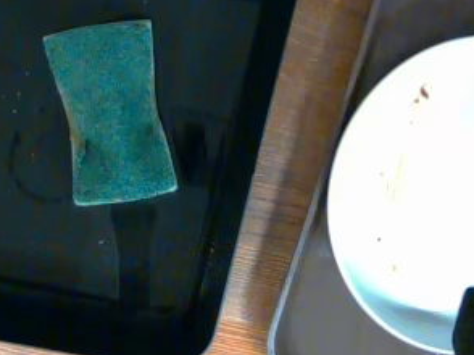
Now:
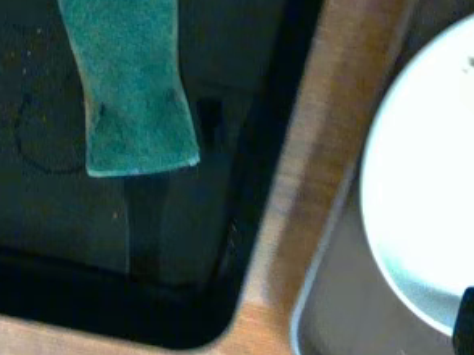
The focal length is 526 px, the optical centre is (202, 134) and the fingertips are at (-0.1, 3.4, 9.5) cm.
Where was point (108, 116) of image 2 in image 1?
[92, 150]
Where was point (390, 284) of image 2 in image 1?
[358, 300]
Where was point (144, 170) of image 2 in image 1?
[126, 198]
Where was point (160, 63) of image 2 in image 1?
[139, 101]
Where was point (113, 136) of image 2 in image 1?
[97, 168]
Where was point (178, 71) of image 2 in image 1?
[155, 107]
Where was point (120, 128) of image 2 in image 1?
[103, 161]
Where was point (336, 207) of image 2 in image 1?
[305, 229]
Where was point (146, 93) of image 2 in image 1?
[126, 128]
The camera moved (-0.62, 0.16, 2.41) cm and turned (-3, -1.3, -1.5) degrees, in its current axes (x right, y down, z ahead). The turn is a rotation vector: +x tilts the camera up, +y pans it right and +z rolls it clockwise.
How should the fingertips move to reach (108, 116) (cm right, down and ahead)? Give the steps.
Same point in image 1: (92, 150)
Lens distortion: small
Corrected for the turn = (92, 150) rotated by (3, 1.3, 1.5) degrees = (104, 120)
Shift in x = 104 - 108 = -4 px, too small to triangulate
Depth ≈ 24.7 cm
Right of the camera = (x - centre x) * depth / focal length = (108 - 202) * 24.7 / 526 = -4.4 cm
Down from the camera = (y - centre y) * depth / focal length = (116 - 134) * 24.7 / 526 = -0.8 cm
From the fingertips = (right, down, depth) - fingertips = (-4.4, -0.8, 24.7) - (-0.1, 3.4, 9.5) = (-4.3, -4.2, 15.2) cm
Between the fingers? no
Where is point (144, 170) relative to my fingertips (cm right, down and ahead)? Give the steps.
Same point in image 1: (126, 198)
Lens distortion: small
Corrected for the turn = (126, 198) rotated by (3, 1.3, 1.5) degrees = (137, 168)
Shift in x = 137 - 144 = -7 px, too small to triangulate
Depth ≈ 24.8 cm
Right of the camera = (x - centre x) * depth / focal length = (144 - 202) * 24.8 / 526 = -2.7 cm
Down from the camera = (y - centre y) * depth / focal length = (170 - 134) * 24.8 / 526 = 1.7 cm
From the fingertips = (right, down, depth) - fingertips = (-2.7, 1.7, 24.8) - (-0.1, 3.4, 9.5) = (-2.6, -1.7, 15.3) cm
Between the fingers? no
